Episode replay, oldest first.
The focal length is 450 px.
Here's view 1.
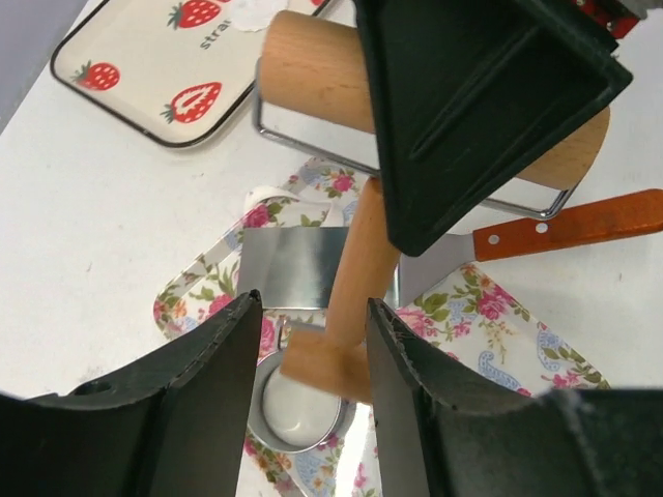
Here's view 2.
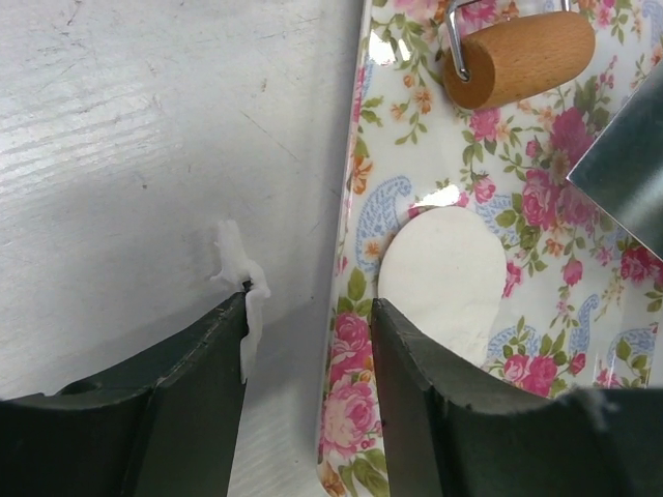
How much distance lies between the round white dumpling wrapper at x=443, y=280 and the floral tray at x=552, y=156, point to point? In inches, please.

3.3

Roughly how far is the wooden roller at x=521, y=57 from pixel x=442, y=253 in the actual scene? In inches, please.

3.2

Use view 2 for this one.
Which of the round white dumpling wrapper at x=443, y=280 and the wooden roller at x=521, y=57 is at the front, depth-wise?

wooden roller

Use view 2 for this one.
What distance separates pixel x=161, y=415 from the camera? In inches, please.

2.7

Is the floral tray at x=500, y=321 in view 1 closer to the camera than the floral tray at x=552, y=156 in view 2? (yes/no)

No

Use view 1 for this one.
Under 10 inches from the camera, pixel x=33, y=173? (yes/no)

No

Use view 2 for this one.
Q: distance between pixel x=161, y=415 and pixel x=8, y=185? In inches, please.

3.7

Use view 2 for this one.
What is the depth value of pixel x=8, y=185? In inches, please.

4.8

